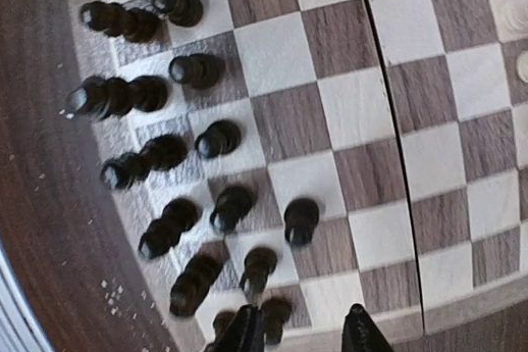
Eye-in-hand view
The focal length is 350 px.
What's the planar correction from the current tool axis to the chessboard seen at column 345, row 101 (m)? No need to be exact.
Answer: right by 0.02 meters, then up by 0.04 meters
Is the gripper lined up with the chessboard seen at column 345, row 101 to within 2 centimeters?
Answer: no
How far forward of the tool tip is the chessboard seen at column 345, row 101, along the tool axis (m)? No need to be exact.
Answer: around 0.08 meters
